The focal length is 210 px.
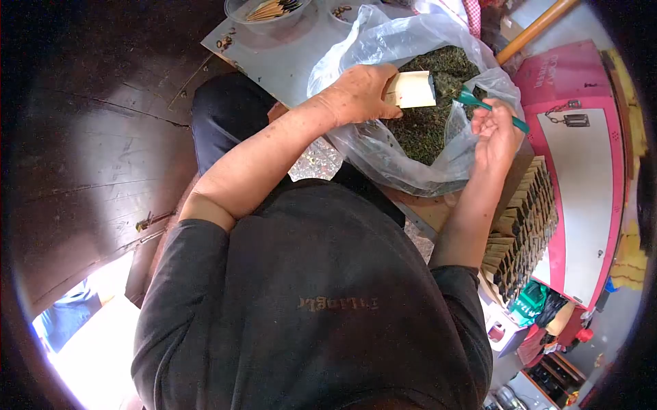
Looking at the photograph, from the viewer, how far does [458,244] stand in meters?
0.28

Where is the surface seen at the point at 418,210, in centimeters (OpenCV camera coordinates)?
(16.7, 1.5, 39.3)

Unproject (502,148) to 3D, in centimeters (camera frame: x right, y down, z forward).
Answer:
(21.4, -7.0, 19.7)

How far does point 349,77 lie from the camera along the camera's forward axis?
222 millimetres

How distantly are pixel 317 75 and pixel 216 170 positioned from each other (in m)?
0.19

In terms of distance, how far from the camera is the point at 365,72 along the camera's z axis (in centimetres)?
22.0

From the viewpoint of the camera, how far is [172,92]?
14.44 inches

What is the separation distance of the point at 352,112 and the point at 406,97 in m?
0.09

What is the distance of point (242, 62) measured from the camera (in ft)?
1.02

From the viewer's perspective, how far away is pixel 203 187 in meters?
0.22

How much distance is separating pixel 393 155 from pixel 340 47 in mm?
181

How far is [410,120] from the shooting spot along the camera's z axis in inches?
13.22

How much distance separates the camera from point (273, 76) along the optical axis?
324 mm

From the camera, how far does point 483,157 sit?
0.23m

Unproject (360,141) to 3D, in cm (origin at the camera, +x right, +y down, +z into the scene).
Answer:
(3.6, -8.4, 27.7)

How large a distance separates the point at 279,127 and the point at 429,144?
0.25 m

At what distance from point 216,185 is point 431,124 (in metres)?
0.37

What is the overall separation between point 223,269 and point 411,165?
0.897ft
